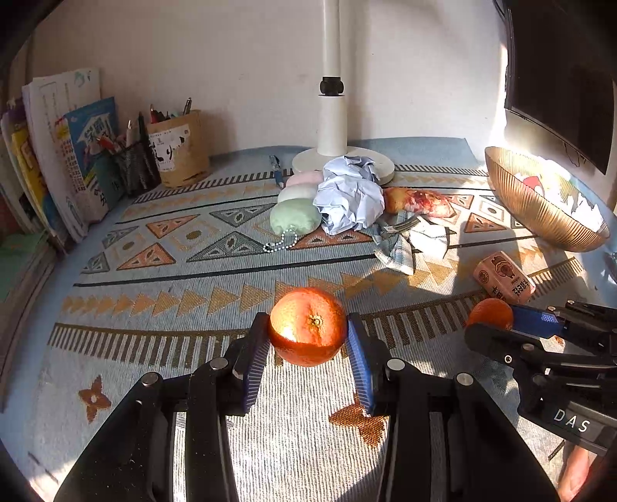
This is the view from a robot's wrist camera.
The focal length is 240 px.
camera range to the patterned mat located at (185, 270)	20.3 cm.
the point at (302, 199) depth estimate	22.2 cm.
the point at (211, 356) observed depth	14.1 cm.
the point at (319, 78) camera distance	32.9 cm.
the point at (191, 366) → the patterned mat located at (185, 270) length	9.8 cm.
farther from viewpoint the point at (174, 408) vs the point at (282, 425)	The point at (282, 425).
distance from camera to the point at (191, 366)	13.5 cm.
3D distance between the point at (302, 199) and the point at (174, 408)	19.8 cm.
